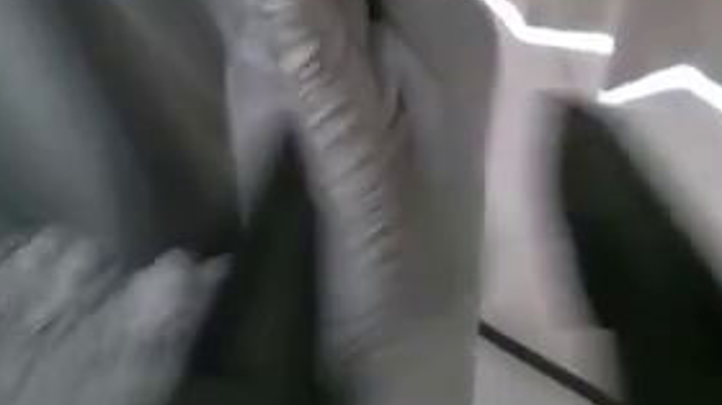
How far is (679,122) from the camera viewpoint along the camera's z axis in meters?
1.31

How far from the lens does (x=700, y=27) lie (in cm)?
123.0

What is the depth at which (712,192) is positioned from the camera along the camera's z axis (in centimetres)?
123.1

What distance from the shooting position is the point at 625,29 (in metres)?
1.26
